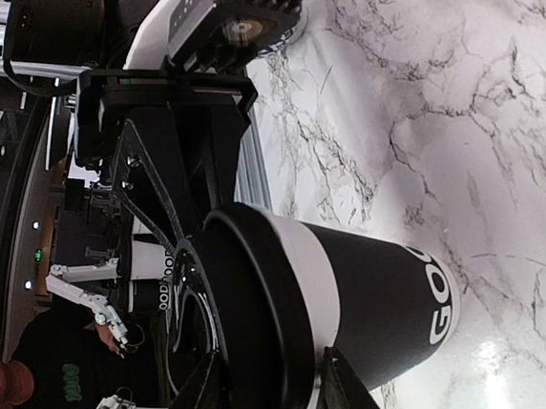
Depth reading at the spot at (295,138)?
12 inches from the camera.

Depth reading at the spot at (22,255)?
135 inches from the camera.

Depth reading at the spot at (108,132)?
6 inches from the camera.

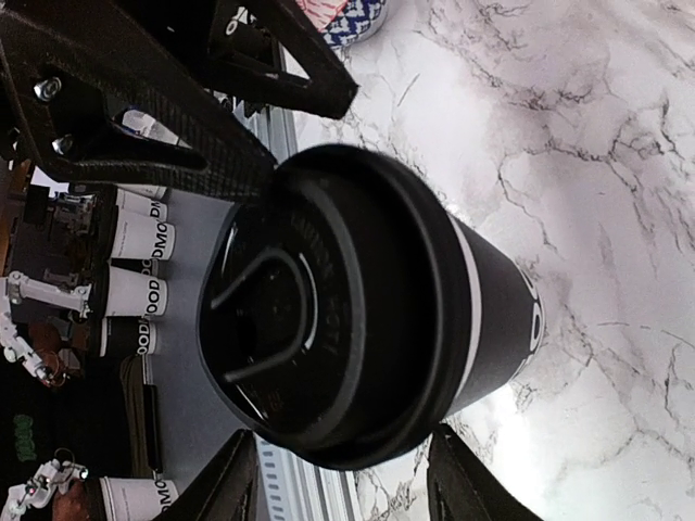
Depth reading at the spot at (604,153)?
6 inches from the camera.

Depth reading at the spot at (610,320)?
5 inches from the camera.

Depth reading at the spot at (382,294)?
3 inches from the camera.

